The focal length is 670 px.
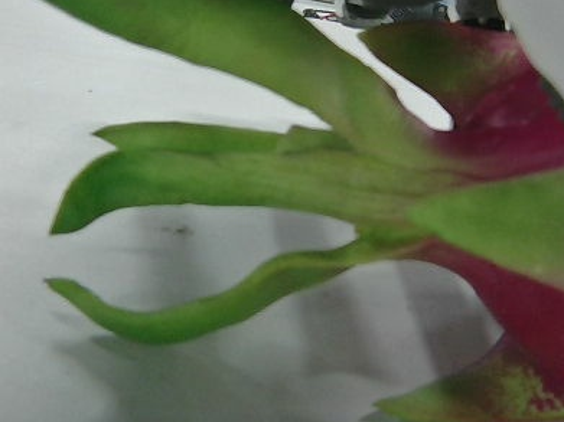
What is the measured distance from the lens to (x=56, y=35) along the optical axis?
0.372m

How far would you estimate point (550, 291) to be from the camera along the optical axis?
139mm

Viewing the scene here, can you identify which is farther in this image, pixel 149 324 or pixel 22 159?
pixel 22 159

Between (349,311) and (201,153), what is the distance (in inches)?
2.80

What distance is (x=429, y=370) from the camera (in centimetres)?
18.6

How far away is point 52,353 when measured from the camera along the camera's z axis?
17.1 cm

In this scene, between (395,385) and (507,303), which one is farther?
(395,385)

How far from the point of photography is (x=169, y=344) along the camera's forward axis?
180 mm

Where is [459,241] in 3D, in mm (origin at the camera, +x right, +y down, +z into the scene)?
(30, 5, 114)

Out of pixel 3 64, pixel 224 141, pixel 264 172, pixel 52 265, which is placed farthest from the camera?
pixel 3 64

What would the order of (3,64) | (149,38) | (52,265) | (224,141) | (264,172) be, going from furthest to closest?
(3,64)
(52,265)
(224,141)
(264,172)
(149,38)

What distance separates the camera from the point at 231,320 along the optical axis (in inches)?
6.69

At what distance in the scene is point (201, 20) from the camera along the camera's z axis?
13.3cm

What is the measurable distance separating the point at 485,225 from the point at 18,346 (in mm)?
120

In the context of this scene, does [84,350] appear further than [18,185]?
No

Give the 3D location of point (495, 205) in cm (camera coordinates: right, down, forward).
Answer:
(3.7, -0.1, 11.4)

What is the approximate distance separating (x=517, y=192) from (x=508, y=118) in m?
0.043

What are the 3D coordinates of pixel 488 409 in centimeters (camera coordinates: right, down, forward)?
(5.1, 4.9, 16.6)

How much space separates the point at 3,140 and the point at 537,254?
21.2 cm

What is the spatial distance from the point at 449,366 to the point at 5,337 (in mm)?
118

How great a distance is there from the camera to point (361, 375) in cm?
18.1

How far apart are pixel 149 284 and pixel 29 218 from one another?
5.0 centimetres

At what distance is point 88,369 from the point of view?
169mm
